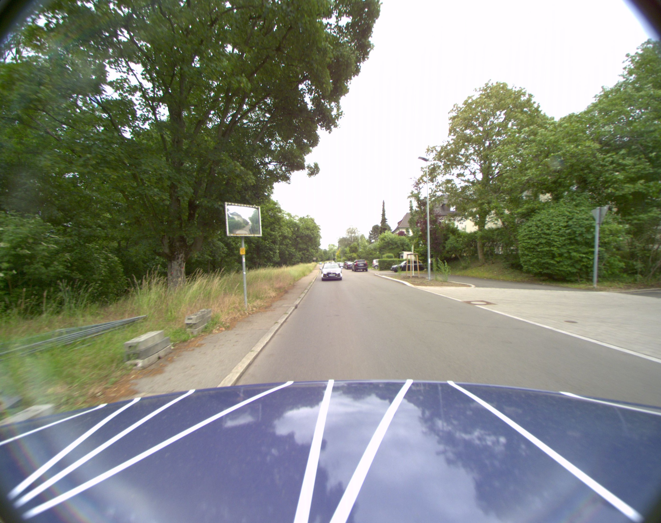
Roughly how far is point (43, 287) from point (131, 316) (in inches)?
253

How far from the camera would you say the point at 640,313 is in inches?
239

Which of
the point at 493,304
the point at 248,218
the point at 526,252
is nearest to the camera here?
the point at 248,218

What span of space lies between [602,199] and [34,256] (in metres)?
22.0

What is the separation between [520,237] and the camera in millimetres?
13422

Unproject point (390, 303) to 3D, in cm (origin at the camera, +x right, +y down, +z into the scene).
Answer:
(228, 152, 902)

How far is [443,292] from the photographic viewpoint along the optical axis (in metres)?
11.0

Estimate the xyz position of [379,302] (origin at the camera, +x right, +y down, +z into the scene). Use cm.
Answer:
(187, 151, 905)

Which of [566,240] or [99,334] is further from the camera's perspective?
[566,240]

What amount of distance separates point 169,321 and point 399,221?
58.4 metres

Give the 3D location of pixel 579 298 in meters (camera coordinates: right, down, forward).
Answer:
(8.65, 1.20, 8.10)

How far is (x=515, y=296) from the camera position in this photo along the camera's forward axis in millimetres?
8869

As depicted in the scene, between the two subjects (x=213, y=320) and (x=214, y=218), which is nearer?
(x=213, y=320)

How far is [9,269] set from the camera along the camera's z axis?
7233 mm

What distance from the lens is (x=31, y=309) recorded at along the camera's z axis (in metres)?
8.48

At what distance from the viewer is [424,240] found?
980 inches

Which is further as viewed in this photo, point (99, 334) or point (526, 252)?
point (526, 252)

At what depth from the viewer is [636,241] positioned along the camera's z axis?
419 inches

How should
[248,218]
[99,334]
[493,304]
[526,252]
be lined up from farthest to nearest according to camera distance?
[526,252] > [493,304] > [248,218] > [99,334]

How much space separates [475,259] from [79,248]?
90.4ft

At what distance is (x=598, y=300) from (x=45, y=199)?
74.9ft

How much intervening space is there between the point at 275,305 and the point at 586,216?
44.2 ft

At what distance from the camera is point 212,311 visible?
603 cm
